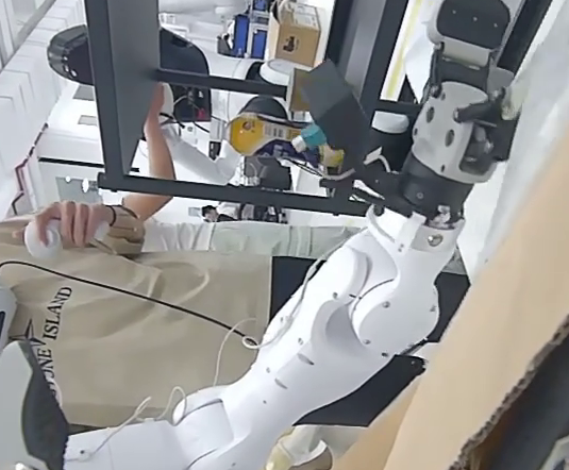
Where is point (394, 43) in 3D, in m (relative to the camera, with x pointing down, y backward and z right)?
(-0.233, -0.652, 0.133)

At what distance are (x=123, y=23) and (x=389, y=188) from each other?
445 millimetres

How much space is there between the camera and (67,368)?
34.15 inches

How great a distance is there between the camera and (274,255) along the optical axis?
3.406 ft

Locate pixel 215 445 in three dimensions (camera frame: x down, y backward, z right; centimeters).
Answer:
(24.2, -56.7, -8.2)

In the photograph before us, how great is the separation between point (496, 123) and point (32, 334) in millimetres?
830

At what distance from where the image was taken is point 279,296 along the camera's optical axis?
916 millimetres

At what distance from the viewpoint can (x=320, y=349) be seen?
47.2cm

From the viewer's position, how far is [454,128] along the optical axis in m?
0.36

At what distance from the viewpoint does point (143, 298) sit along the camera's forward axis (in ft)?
3.01

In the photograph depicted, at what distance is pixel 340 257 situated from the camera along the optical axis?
1.490 ft

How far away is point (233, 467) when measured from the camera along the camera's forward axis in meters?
0.57

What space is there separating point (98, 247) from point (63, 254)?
0.206 feet

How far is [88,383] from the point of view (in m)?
0.86

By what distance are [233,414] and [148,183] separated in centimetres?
37.2

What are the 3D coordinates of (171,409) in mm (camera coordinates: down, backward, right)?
(300, -849, -194)

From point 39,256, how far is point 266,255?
0.41 m

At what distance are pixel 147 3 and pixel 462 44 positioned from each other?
567mm
